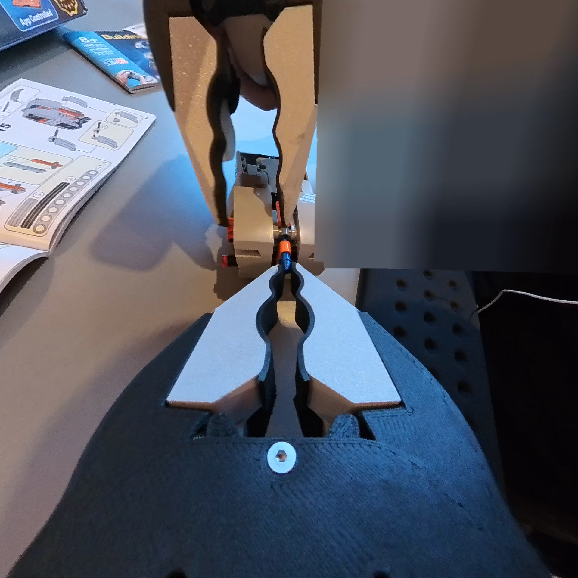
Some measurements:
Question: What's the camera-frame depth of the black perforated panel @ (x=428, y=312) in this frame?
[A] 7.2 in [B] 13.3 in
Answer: A

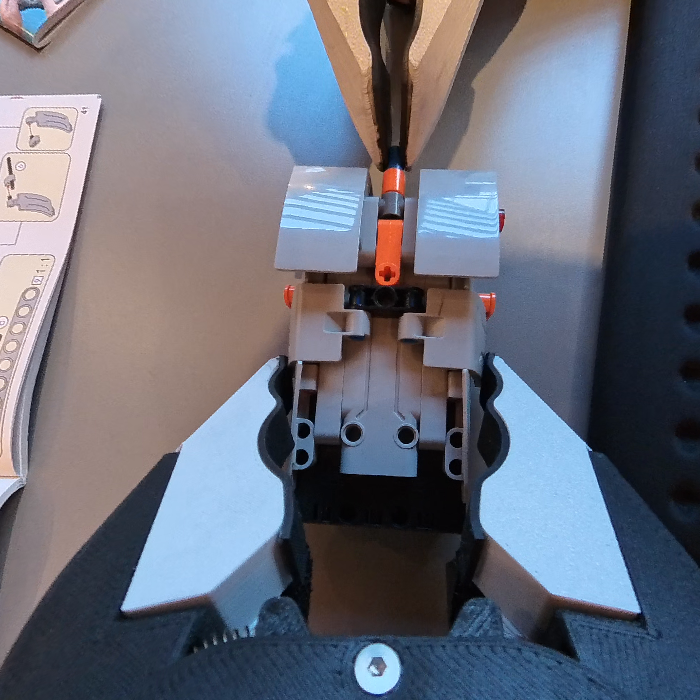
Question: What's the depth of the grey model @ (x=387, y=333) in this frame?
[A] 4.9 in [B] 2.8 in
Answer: A

